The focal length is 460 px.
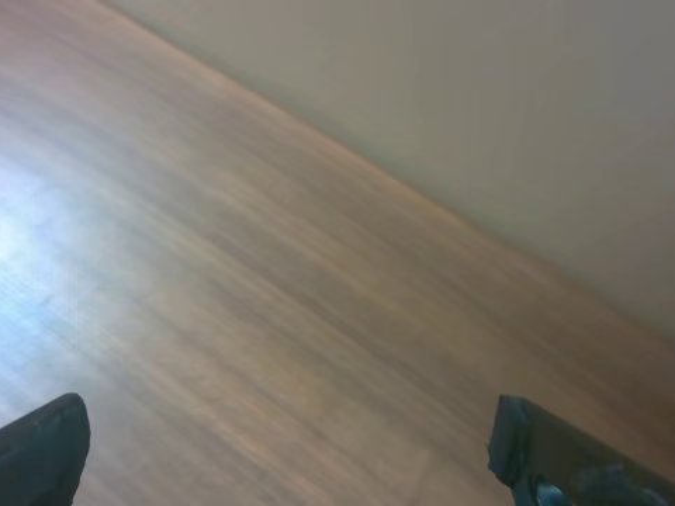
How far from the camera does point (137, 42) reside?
0.614m

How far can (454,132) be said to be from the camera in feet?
1.800

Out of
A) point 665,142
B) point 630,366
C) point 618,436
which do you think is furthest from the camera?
point 630,366

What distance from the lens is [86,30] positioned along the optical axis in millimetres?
600

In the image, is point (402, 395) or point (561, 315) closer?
point (402, 395)

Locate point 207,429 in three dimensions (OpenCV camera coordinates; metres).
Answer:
(-0.114, 0.154, 0.388)

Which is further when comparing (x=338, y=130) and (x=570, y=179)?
(x=338, y=130)

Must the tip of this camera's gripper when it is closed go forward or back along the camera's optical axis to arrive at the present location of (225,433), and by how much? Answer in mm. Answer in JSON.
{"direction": "forward", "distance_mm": 297}

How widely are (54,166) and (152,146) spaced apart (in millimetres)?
110

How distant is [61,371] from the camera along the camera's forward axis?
37.7 centimetres

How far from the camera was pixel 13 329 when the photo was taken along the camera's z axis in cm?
38.2

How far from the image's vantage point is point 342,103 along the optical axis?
0.589 m

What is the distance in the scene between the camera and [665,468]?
19.61 inches

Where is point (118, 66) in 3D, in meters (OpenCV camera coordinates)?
(-0.292, -0.249, 0.581)

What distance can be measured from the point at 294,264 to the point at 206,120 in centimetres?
23.3

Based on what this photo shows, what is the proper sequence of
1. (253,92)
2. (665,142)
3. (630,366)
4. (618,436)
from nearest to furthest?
(665,142), (618,436), (630,366), (253,92)

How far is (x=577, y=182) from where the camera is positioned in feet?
1.705

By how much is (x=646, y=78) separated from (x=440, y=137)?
202 mm

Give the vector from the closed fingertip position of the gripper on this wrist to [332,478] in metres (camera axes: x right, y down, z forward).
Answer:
(0.004, 0.163, 0.304)

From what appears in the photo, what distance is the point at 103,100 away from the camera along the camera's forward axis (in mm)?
544

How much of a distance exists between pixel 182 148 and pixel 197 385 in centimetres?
28.9

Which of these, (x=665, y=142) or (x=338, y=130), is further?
(x=338, y=130)

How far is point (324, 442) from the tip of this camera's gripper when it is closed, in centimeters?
34.6

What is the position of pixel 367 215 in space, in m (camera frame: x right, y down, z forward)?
(0.036, -0.046, 0.565)

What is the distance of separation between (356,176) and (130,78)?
32.5 centimetres

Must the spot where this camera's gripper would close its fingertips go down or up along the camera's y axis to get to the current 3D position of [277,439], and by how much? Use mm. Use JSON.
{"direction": "down", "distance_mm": 131}

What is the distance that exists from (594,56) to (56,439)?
502 millimetres
